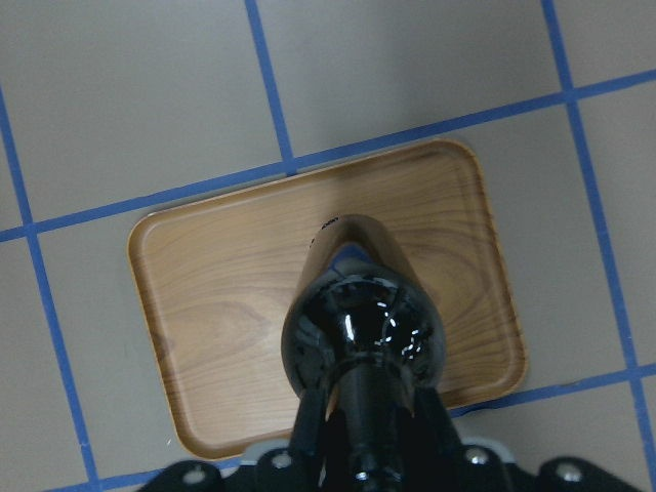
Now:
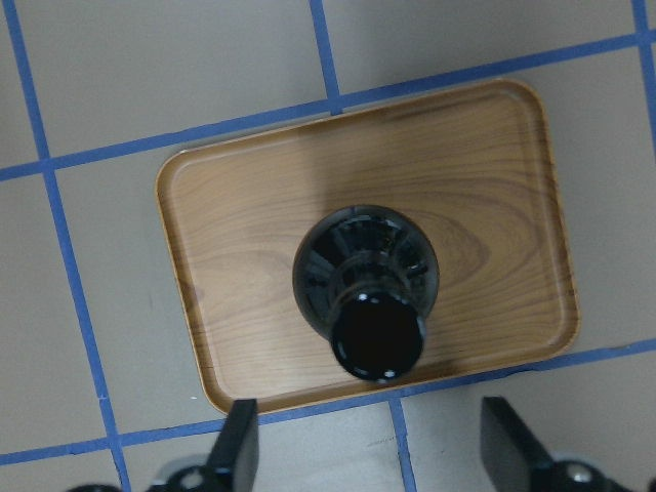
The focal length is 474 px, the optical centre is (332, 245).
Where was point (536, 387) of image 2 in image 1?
[490, 424]
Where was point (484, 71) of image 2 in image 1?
[424, 131]
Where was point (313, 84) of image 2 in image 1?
[269, 149]
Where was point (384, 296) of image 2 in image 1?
moved
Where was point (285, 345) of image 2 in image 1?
[251, 391]
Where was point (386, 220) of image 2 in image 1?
moved
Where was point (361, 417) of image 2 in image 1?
hidden
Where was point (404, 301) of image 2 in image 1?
moved
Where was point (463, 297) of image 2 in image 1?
hidden
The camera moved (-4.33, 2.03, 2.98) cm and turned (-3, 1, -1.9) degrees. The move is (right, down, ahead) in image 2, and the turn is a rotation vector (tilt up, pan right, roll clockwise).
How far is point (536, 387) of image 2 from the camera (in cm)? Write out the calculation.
Same point in image 1: (490, 424)
Lens distortion: small
Corrected for the turn = (490, 424) rotated by (3, -1, 1.9) degrees = (473, 400)
Shift in x = 473 − 536 = -63 px
Pixels from centre = 473 − 332 = 141 px
Depth = (focal length × move right − pixels from centre × move ahead) ÷ shift = (474 × (-4.33) − 141 × 2.98) ÷ (-63) = (-2052.42 − 420.18) ÷ (-63) = -2472.6 ÷ (-63) = 39.2 cm
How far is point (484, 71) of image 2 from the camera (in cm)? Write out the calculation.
Same point in image 1: (424, 131)
Lens distortion: small
Corrected for the turn = (424, 131) rotated by (3, -1, 1.9) degrees = (421, 108)
Shift in x = 421 − 484 = -63 px
Pixels from centre = 421 − 332 = 89 px
Depth = (focal length × move right − pixels from centre × move ahead) ÷ shift = (474 × (-4.33) − 89 × 2.98) ÷ (-63) = (-2052.42 − 265.22) ÷ (-63) = -2317.64 ÷ (-63) = 36.8 cm
